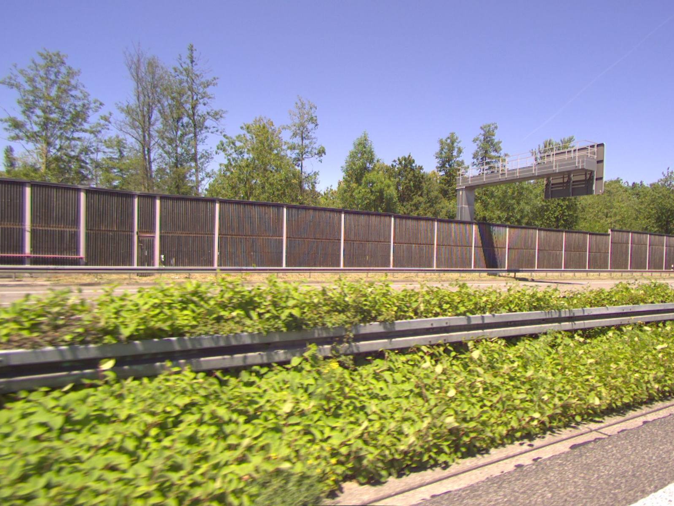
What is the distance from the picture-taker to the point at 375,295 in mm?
4406

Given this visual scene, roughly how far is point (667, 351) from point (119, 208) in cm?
2218

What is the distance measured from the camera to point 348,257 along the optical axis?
27642 millimetres

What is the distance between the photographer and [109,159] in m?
25.7

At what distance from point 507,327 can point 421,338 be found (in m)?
1.44

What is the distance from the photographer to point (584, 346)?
17.6 feet

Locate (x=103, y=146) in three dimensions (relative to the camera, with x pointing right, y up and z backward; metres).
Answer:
(-14.25, 6.23, -26.02)

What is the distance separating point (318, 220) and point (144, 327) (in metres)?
23.4

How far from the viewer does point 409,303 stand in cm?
497

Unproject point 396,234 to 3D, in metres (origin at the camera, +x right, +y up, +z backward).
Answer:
(4.22, 1.25, -29.29)

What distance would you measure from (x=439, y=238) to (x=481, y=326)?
27.0 meters

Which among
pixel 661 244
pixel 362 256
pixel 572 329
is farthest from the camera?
pixel 661 244

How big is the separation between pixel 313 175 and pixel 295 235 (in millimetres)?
5517

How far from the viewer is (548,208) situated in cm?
4038

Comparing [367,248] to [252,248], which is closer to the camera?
[252,248]

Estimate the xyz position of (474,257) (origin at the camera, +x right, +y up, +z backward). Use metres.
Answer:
(11.13, -0.32, -33.11)

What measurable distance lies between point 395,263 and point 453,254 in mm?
5607

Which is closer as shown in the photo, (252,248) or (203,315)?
(203,315)

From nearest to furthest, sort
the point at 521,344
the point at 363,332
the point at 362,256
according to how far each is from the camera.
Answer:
the point at 363,332
the point at 521,344
the point at 362,256

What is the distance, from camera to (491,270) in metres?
34.2

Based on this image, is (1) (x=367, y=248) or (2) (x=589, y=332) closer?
(2) (x=589, y=332)

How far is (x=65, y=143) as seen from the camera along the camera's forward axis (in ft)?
80.3

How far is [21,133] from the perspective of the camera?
2649 centimetres
